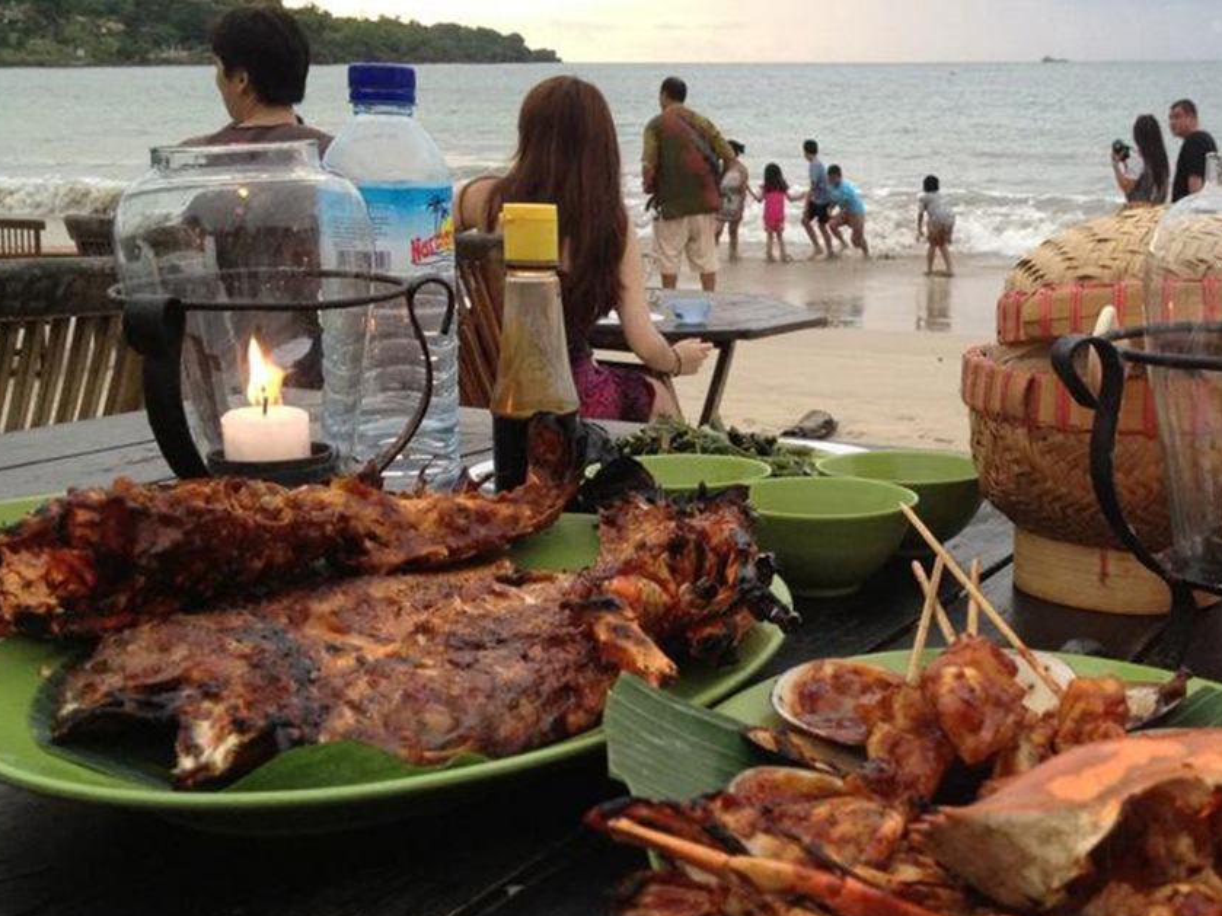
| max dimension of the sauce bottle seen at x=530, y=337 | 163 mm |
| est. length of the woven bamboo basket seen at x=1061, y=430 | 239 mm |
